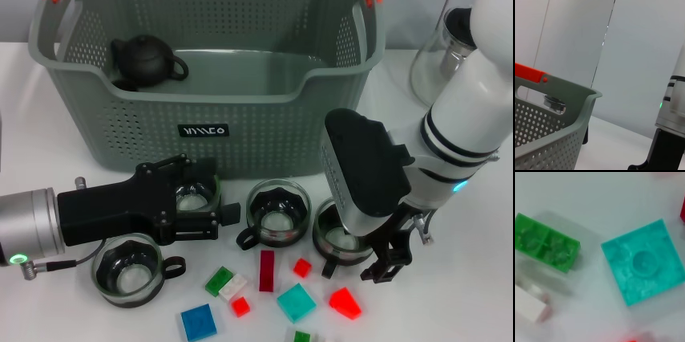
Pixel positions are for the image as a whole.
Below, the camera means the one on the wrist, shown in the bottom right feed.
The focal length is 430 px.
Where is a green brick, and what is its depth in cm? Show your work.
Location: (540, 242)
Opposite edges: (535, 259), (550, 227)
Apparent size = √((550 - 535)² + (259 - 227)²) = 35 px
Actual size ≈ 1.6 cm
Distance from the camera = focal length · actual size / apparent size = 430 · 1.6 / 35 = 19.7 cm
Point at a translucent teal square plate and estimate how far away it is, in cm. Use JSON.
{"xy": [644, 262], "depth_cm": 19.7}
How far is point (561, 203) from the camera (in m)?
0.209
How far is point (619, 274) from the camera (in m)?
0.196
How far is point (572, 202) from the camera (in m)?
0.209
